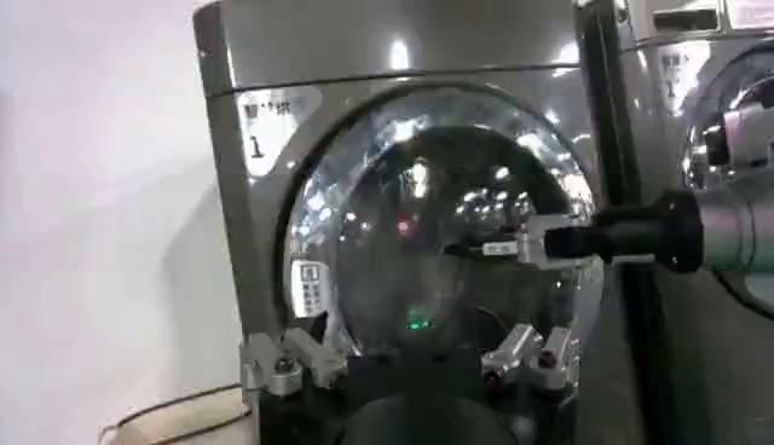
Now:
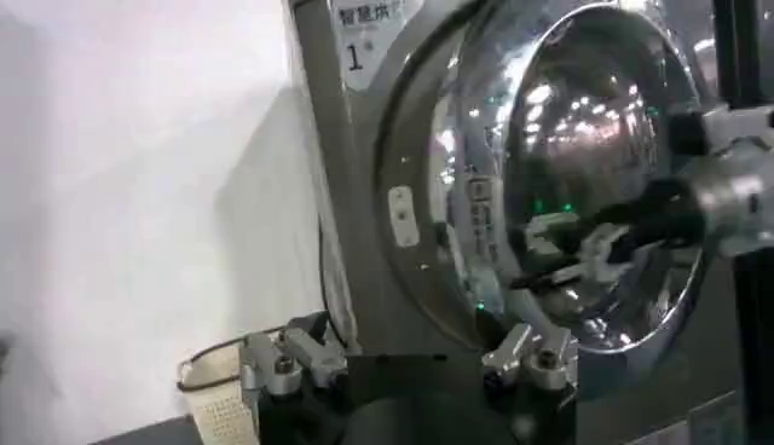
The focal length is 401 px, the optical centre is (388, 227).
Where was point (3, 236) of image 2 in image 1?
out of view
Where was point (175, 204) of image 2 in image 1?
[119, 264]
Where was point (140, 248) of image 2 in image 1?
[78, 308]
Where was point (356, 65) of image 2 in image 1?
[258, 154]
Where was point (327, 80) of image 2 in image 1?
[232, 165]
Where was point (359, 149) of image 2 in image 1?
[260, 228]
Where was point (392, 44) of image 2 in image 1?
[293, 135]
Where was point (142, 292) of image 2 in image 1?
[74, 354]
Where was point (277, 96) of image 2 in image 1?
hidden
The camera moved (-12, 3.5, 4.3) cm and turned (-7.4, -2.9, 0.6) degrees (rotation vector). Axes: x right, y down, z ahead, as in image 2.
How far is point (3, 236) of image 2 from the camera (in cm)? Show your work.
Same point in image 1: out of view, so can't triangulate
Depth by eye ≈ 131.1 cm
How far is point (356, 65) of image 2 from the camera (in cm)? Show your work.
Same point in image 1: (258, 154)
Lens distortion: small
With the camera's turn undone = (258, 154) rotated by (7.4, 2.9, -0.6) degrees = (275, 102)
Shift in x = 275 - 356 = -81 px
Pixels from centre = 275 - 388 = -113 px
Depth = (focal length * move right - pixels from centre * move ahead) / shift = (401 * (-12) - (-113) * 4.3) / (-81) = (-4812 - (-485.9)) / (-81) = -4326.1 / (-81) = 53.4 cm
